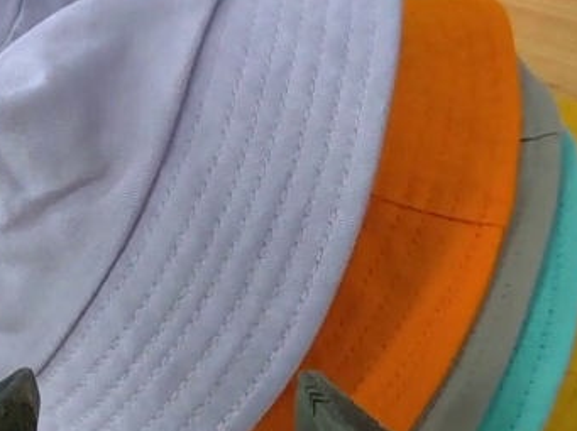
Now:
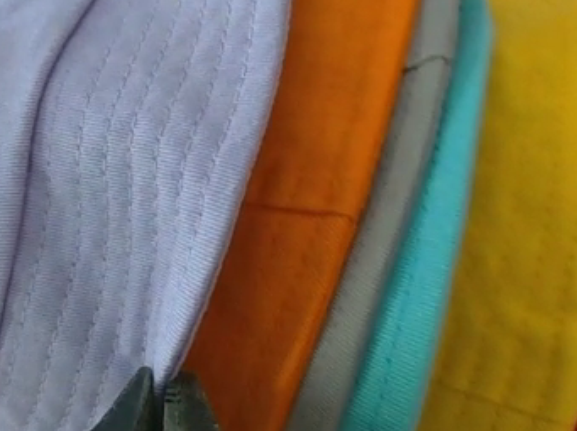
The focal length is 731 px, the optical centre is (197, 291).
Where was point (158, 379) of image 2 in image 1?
moved
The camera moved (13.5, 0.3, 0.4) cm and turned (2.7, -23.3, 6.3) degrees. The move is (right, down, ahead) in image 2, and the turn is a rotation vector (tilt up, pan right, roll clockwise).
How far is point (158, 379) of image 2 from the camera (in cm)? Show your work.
In image 1: it moved, so can't triangulate
Depth by eye ≈ 14.0 cm
